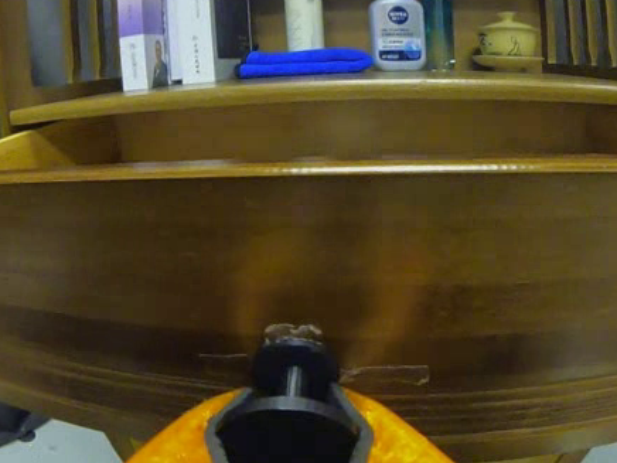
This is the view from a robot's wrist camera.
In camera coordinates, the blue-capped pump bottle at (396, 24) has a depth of 46 centimeters.
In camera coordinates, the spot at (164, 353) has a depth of 17 centimeters.
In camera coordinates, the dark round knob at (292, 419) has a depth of 12 centimeters.
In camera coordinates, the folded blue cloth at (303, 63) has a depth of 45 centimeters.
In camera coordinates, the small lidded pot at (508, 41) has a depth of 46 centimeters.
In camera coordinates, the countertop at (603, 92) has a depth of 25 centimeters.
